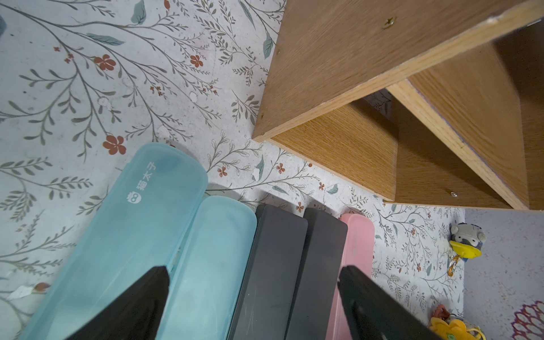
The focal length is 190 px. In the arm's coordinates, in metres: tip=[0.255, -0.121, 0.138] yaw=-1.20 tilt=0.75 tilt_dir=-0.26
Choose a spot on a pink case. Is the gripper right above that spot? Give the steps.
Pink case: at (357, 254)
Where the gripper would land: (203, 231)
Offset right in the image ~ 0.259 m
Offset up in the image ~ -0.061 m
Image right, in the arm's axes = (cos(yaw), sin(yaw)) = (cos(-1.20), sin(-1.20)) = (0.362, -0.932)
Image up, in the arm's axes = (-sin(yaw), cos(yaw)) = (0.932, 0.362)
Move = offset right * image right + offset up * image up = 0.259 * (0.362, -0.932) + (-0.061) * (0.932, 0.362) = (0.037, -0.263) m
Target = tip + move = (0.255, -0.121) + (0.037, -0.263) = (0.292, -0.384) m
Distance to move = sqrt(0.037**2 + (-0.263)**2) = 0.266 m
Lined up (within 0.02 m)? 0.266 >= 0.02, so no
